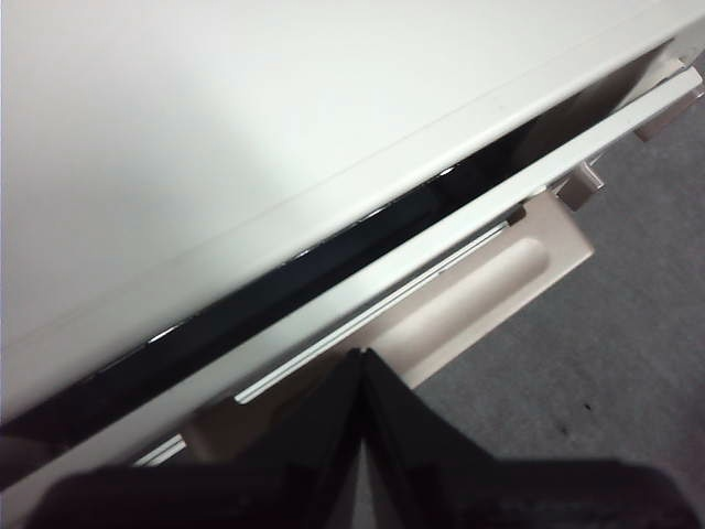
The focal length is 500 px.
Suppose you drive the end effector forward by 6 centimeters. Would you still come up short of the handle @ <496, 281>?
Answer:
No
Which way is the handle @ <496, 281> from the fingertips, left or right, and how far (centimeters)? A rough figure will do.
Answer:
Right 4 centimeters
